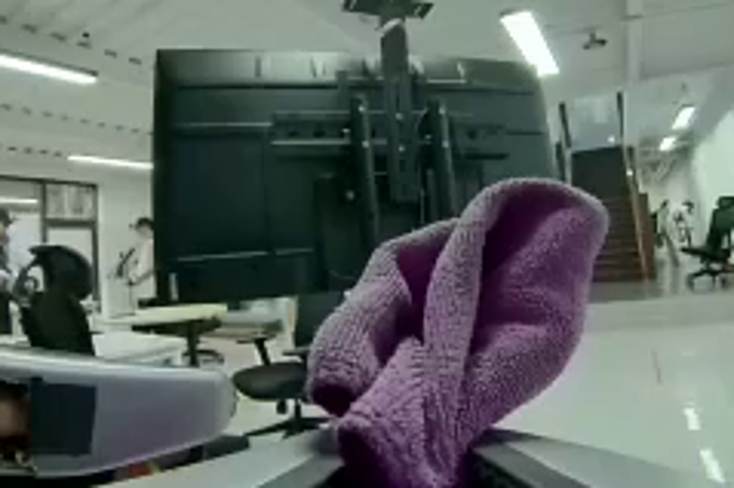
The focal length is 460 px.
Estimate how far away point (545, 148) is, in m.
1.484
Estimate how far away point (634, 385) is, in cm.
285.0
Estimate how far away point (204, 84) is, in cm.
116.7
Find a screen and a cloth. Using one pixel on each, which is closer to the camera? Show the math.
Screen: at (345, 151), depth ≈ 116.7 cm
Cloth: at (440, 397), depth ≈ 9.4 cm
Compare the depths: 9.4 < 116.7
Closer to the camera: cloth
